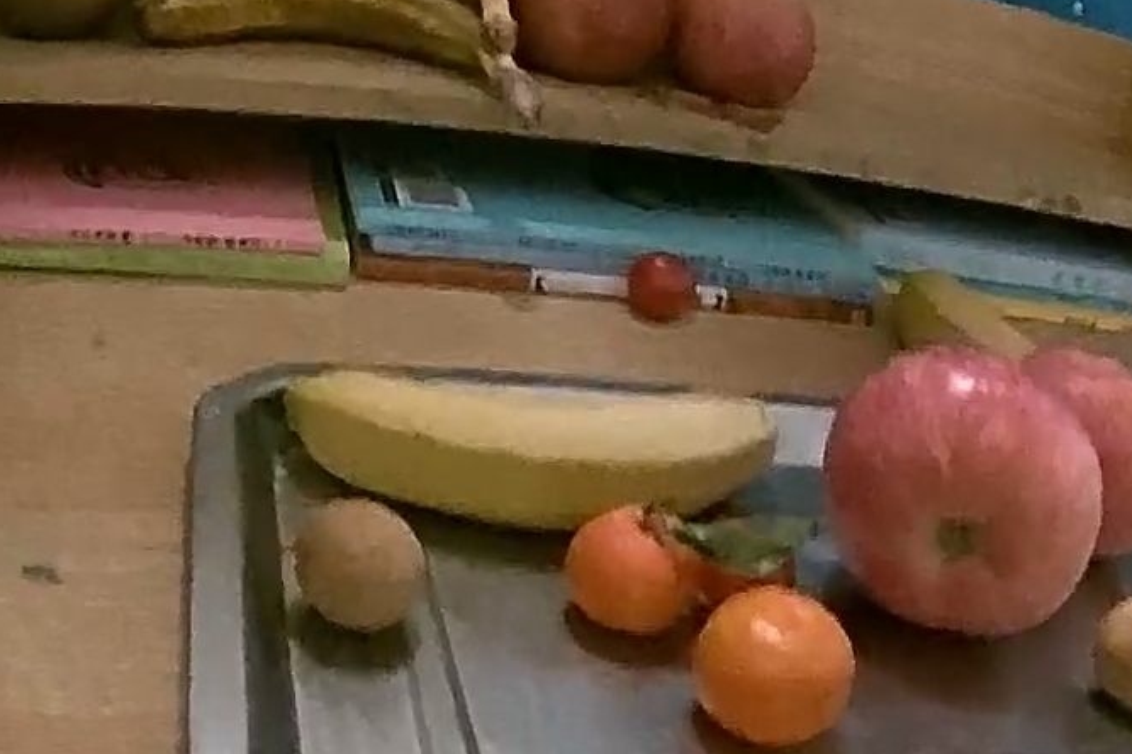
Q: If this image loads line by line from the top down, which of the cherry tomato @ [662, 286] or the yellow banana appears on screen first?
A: the cherry tomato
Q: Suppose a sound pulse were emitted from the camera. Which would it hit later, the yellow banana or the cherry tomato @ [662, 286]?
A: the cherry tomato
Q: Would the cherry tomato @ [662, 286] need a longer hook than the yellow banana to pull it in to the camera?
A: yes
